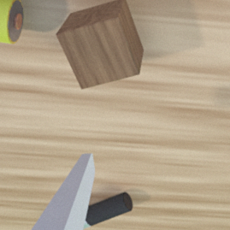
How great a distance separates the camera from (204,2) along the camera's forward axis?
15.5cm

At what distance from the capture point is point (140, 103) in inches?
7.31

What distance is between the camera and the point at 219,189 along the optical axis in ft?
0.687

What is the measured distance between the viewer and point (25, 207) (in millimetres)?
233

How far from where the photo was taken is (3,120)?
201 mm

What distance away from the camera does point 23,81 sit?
0.187 meters
